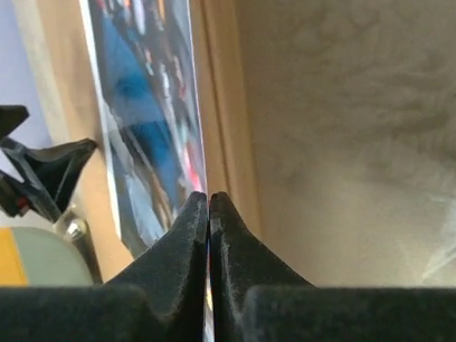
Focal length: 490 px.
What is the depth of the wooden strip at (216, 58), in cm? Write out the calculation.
Real span ≈ 1.8 cm
Edges: (197, 61), (241, 55)
Span in pixels = √((241 - 197)² + (61 - 55)²) = 44 px
Distance = focal length × real span / span in pixels = 490 × 1.8 / 44 = 20.0 cm
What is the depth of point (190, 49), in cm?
20.8
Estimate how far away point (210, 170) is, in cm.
21.0
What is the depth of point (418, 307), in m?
0.033
